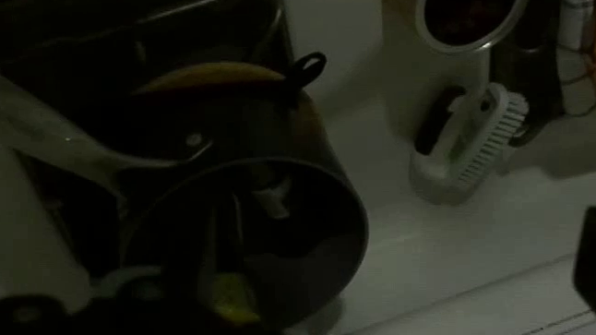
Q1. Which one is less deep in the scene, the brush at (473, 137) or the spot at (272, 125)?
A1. the spot at (272, 125)

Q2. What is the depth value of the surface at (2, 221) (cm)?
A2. 52.0 cm

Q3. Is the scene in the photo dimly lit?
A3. Yes, the scene is dimly lit.

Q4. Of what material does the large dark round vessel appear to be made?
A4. It appears to be metal.

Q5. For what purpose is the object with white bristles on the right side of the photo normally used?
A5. It is normally used for scrubbing surfaces or items clean.

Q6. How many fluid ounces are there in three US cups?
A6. There are 24 US fluid ounces in three US cups.

